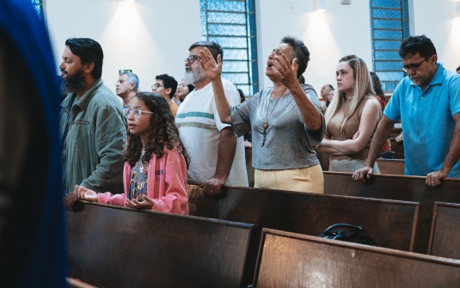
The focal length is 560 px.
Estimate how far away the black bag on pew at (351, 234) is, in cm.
239.6
